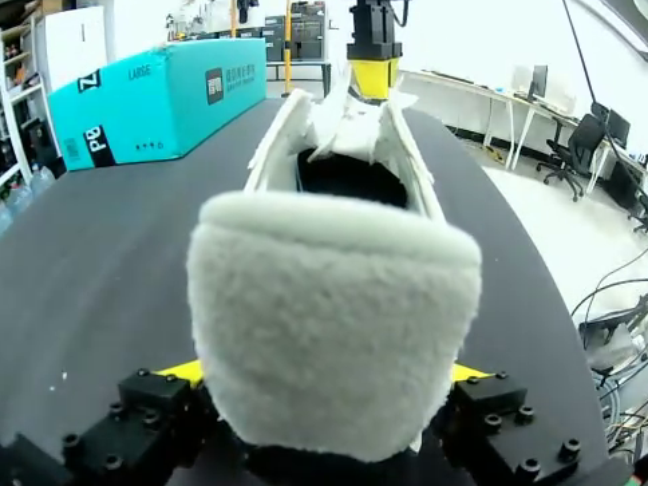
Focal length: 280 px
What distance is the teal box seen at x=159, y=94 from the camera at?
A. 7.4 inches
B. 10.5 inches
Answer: B.
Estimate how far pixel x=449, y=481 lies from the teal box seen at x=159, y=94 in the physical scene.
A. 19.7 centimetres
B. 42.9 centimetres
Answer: B.
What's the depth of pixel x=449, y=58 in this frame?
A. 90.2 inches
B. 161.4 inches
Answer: A.
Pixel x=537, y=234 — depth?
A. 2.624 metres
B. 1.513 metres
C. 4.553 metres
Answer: B.
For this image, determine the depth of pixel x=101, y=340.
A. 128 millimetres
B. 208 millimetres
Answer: A.
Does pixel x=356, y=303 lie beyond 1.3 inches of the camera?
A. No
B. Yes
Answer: B.
